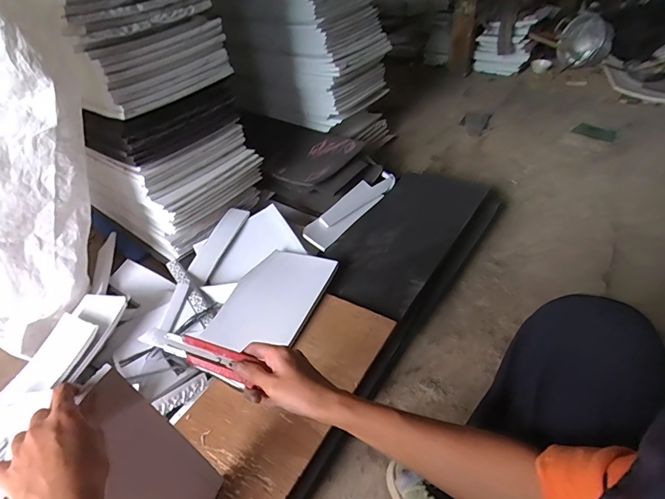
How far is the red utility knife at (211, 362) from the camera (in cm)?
43.8
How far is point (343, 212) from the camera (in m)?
1.049
